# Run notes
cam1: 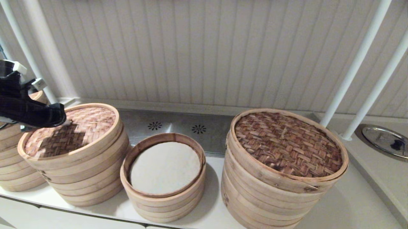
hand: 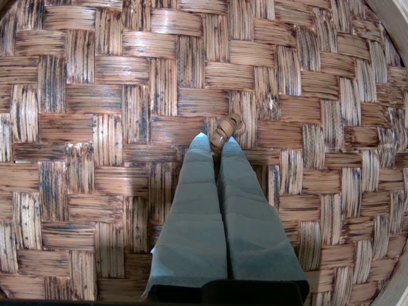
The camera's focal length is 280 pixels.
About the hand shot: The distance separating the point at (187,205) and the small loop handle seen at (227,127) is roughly 5 cm.
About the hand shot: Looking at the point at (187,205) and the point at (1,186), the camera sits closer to the point at (187,205).
